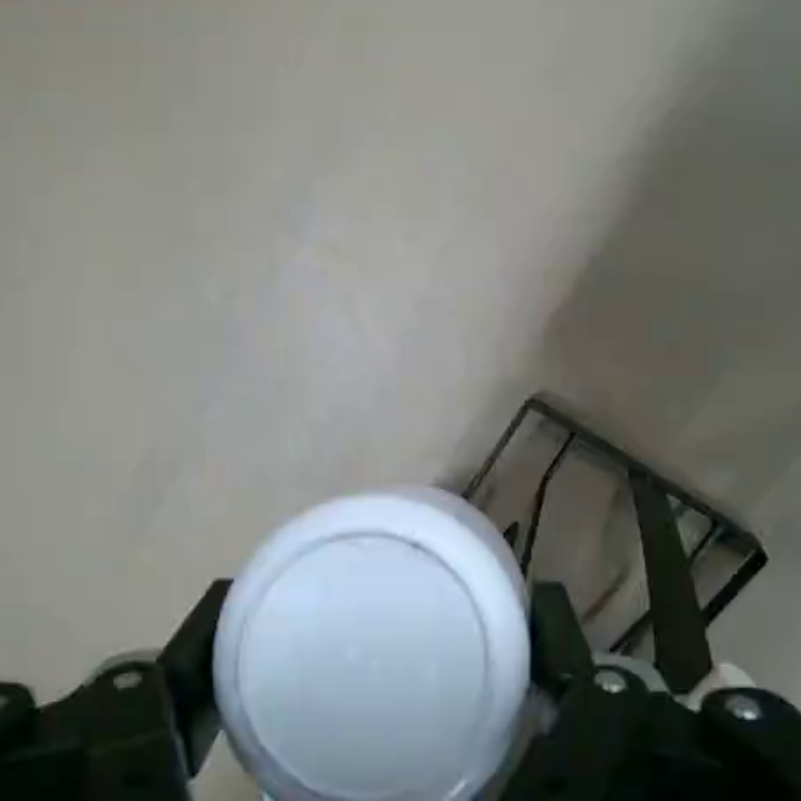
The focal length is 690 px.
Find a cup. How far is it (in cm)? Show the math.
Position in the image: (373, 640)
Edges: (215, 644), (528, 644)
Size in pixels = 528 − 215 = 313 px
Actual size ≈ 5.6 cm
Distance from the camera = focal length × actual size / size in pixels = 690 × 5.6 / 313 = 12.3 cm
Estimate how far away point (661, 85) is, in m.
0.291
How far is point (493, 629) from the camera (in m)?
0.121
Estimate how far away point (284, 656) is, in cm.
12.1
